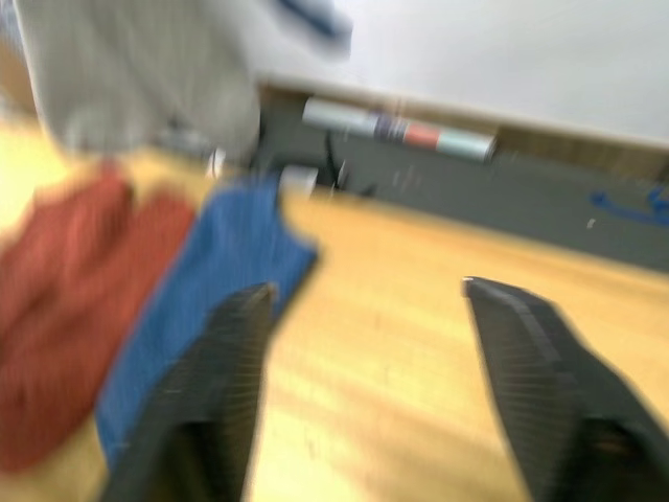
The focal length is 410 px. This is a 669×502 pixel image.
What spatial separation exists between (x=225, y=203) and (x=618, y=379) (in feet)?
0.89

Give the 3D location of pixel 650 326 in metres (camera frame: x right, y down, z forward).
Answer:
(0.160, 0.039, 0.206)

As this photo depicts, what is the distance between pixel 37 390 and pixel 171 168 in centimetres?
18.9

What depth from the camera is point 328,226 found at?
286mm

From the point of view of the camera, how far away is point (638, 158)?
990 mm

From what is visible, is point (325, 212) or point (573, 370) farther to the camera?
point (325, 212)

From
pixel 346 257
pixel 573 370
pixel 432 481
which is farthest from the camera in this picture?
pixel 346 257

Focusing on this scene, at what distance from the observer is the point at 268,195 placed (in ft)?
0.99

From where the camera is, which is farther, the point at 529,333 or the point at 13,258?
the point at 13,258

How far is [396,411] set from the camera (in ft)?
0.69

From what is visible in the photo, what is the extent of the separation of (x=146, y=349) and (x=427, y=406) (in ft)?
0.55

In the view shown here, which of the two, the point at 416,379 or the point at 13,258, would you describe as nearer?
the point at 416,379

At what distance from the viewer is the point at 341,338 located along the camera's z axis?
24.1 centimetres

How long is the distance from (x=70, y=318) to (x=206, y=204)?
119 millimetres

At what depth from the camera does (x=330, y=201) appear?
29.8 centimetres

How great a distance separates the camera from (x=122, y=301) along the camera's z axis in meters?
0.27

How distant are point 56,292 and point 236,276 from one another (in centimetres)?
14.0

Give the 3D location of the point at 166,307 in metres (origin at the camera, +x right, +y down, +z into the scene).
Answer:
(-0.109, 0.038, 0.263)

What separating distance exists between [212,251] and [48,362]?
123mm

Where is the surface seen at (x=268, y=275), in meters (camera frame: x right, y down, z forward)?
(-0.043, 0.017, 0.266)

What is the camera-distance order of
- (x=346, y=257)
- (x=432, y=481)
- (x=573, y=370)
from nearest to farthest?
(x=573, y=370) < (x=432, y=481) < (x=346, y=257)

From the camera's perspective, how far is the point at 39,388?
0.25 metres

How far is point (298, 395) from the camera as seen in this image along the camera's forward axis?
22.9 cm
